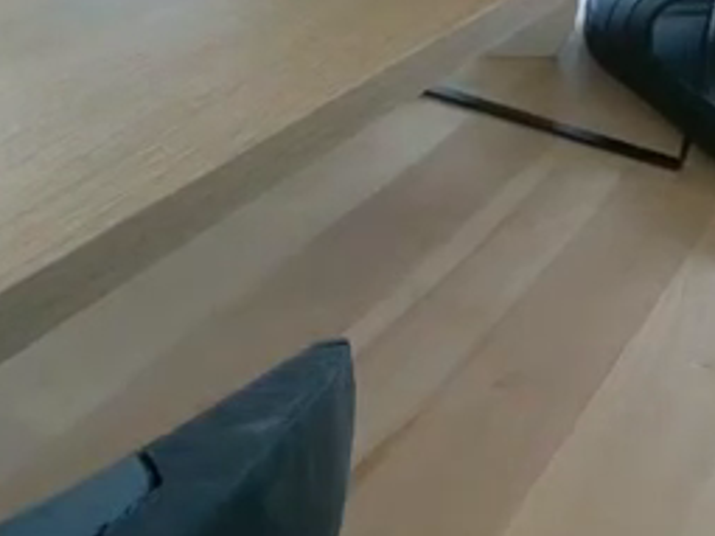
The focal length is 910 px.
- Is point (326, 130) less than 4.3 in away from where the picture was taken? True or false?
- false
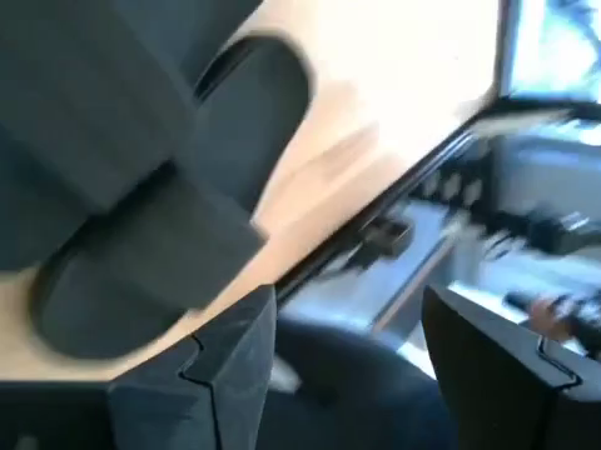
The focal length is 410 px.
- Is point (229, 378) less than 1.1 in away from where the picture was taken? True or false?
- false
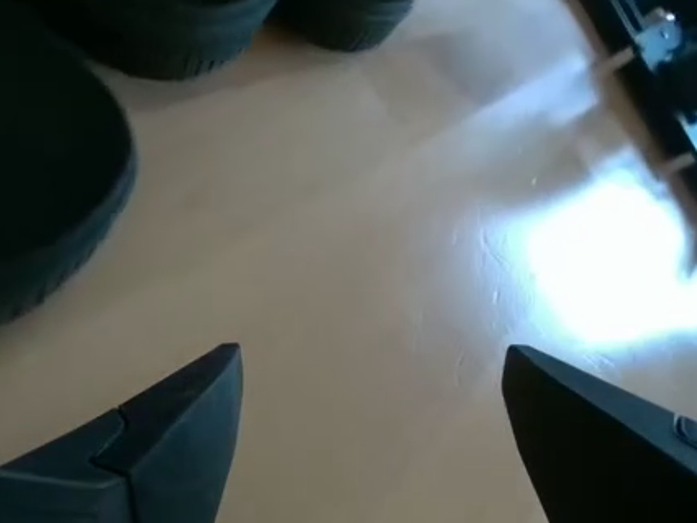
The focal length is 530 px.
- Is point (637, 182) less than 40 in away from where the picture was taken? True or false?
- true
